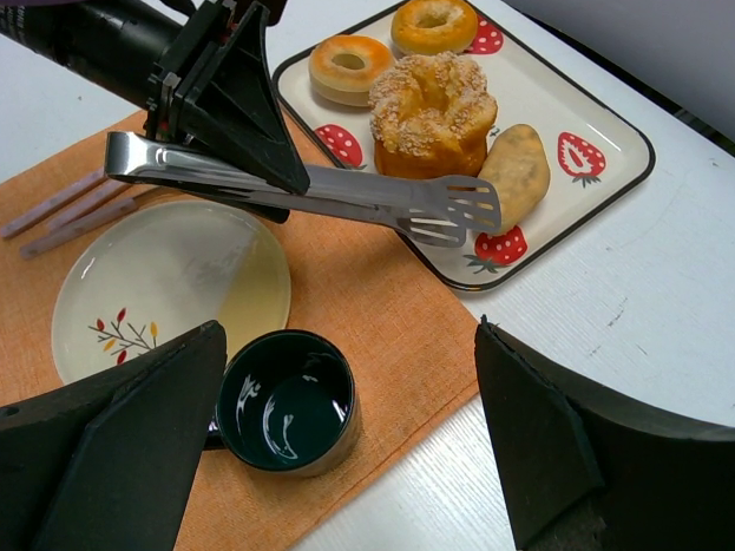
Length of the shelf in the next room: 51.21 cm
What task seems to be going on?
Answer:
Serving food with tongs
Can you tell me whether the strawberry-print tray at (605, 126) or the pale plate at (170, 288) is closer to the camera?
Answer:
The pale plate.
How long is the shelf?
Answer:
51.21 cm
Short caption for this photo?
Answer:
Robot with tongs over a breakfast table
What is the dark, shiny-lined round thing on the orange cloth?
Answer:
A mug
